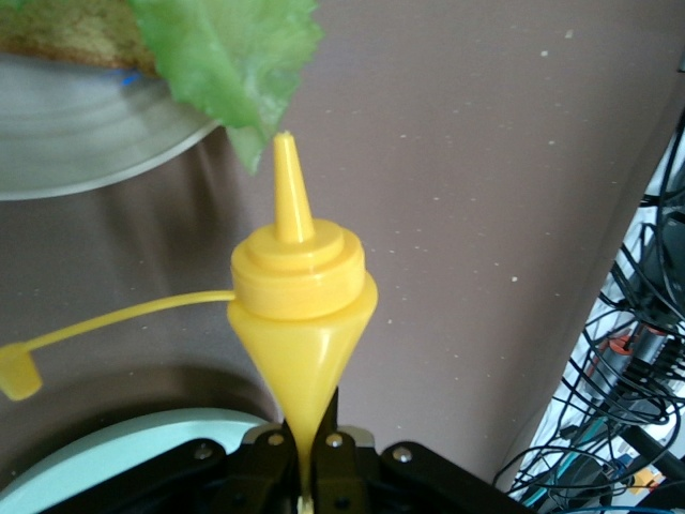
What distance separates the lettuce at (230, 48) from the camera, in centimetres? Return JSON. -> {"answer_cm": 13.9}
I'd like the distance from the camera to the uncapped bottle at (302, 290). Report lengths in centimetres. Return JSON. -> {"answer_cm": 11.5}
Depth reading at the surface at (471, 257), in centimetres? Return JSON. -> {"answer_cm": 31.2}
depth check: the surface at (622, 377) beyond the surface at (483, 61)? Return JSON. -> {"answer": true}
